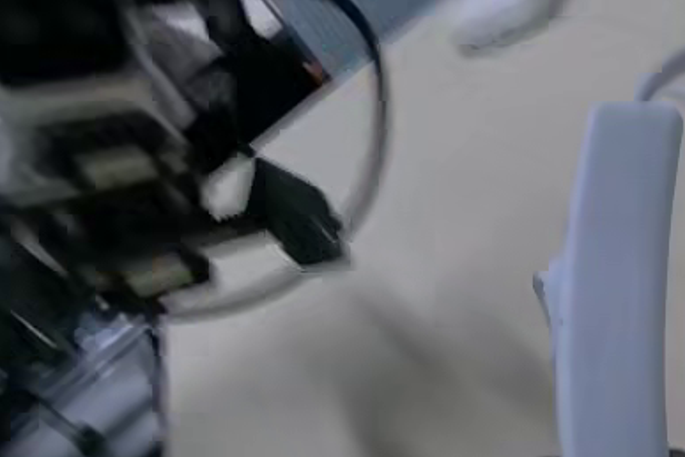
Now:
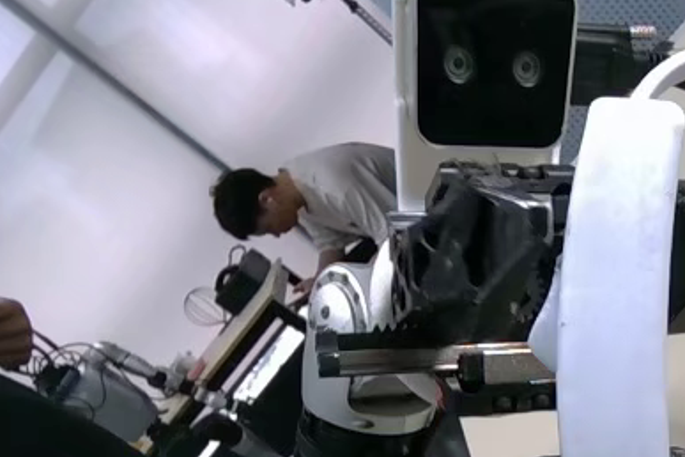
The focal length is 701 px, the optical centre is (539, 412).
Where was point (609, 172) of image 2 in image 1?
moved
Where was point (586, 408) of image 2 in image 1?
moved
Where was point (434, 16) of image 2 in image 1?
out of view
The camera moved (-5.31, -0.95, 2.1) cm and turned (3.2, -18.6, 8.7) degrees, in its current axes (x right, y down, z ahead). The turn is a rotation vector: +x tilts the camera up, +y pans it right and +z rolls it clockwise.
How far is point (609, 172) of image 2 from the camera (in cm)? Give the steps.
In image 1: it moved, so can't triangulate
Depth ≈ 9.0 cm
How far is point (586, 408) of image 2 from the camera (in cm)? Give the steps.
In image 1: it moved, so can't triangulate
Depth ≈ 8.7 cm
